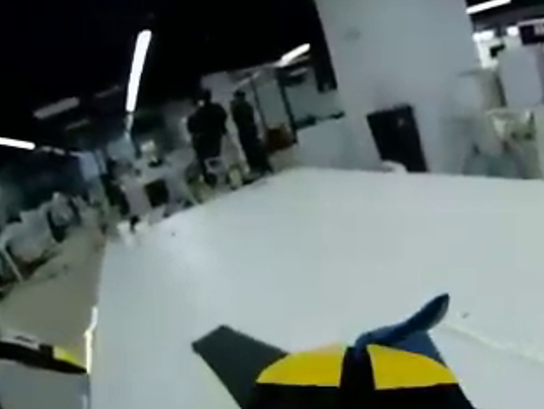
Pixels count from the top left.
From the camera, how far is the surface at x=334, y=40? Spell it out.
Three hundred thirty-seven centimetres.
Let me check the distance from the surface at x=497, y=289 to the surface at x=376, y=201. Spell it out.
Sixty-eight centimetres.
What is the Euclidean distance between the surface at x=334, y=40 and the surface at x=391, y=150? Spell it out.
One hundred forty centimetres.
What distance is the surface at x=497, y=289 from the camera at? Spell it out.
Fifty centimetres.
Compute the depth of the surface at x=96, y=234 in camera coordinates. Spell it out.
Five hundred sixty-three centimetres.
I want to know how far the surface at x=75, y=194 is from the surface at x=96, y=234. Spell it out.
Seventy-four centimetres.
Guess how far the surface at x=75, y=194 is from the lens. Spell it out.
Five hundred fifty-five centimetres.
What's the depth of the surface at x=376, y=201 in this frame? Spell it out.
One hundred sixteen centimetres.
